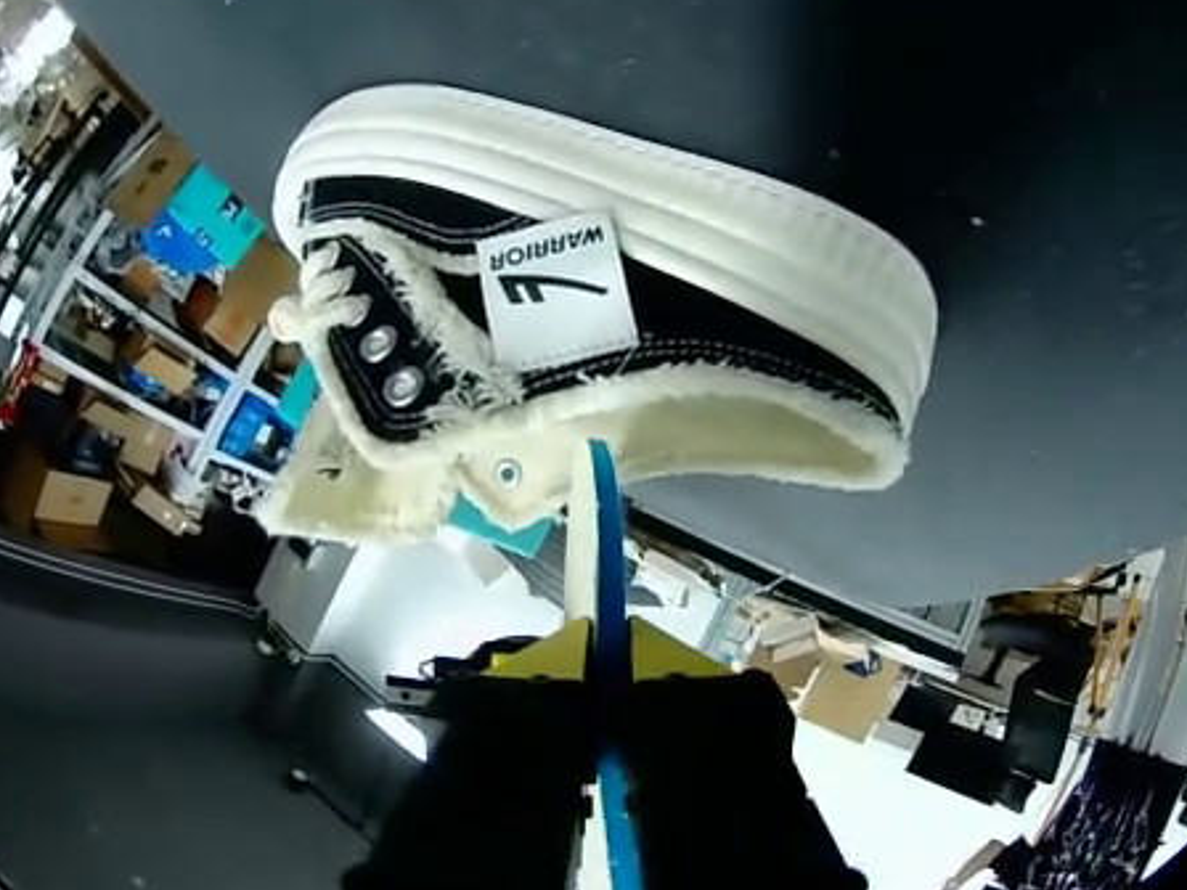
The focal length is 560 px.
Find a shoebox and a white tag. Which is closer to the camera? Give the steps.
Shoebox: at (160, 168), depth ≈ 99.7 cm
White tag: at (555, 297), depth ≈ 12.2 cm
Comparison: 12.2 < 99.7
Closer to the camera: white tag
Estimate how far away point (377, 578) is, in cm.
338.0
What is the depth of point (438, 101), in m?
0.14
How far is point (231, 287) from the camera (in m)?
1.43
